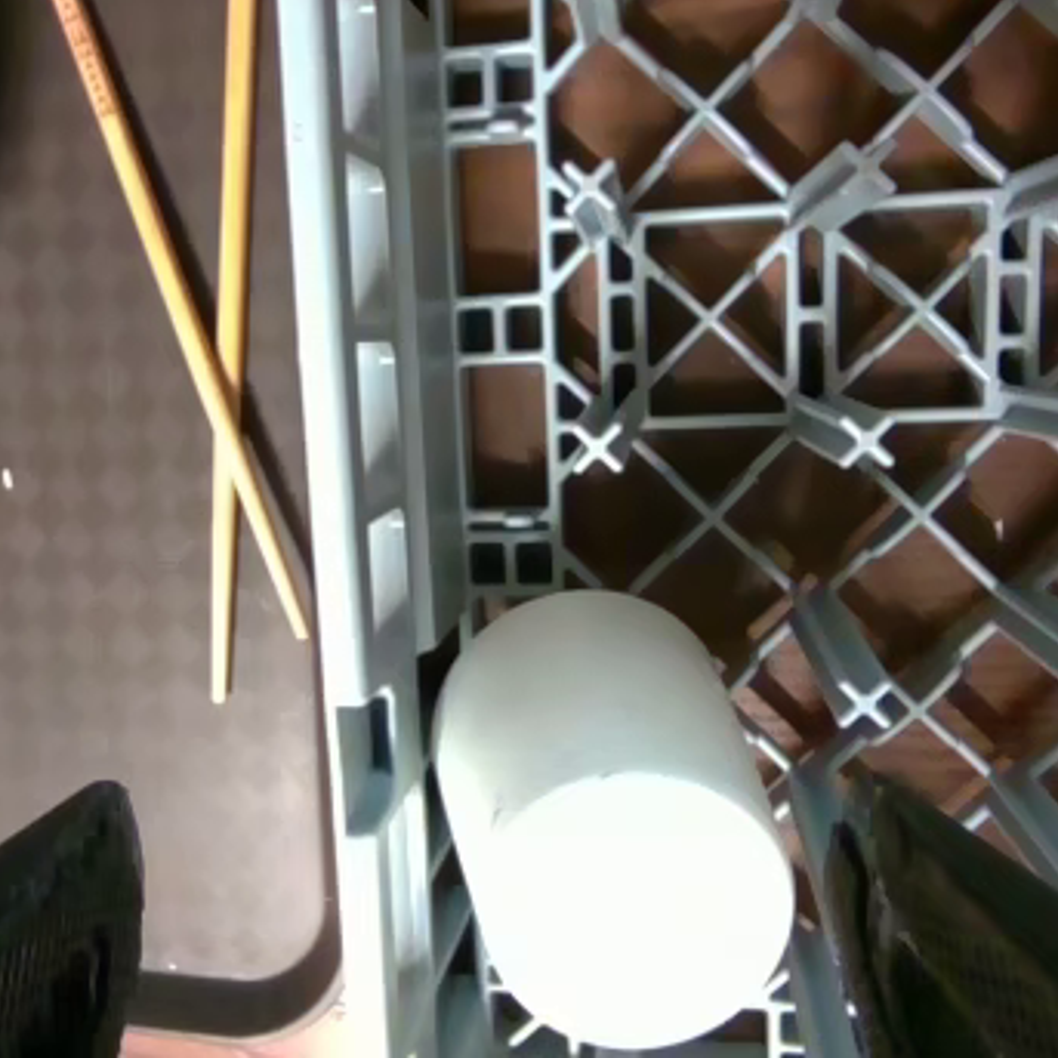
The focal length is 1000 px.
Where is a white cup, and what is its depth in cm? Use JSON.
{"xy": [596, 778], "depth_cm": 17.9}
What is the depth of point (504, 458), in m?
0.29
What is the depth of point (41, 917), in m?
0.08
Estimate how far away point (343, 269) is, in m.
0.21
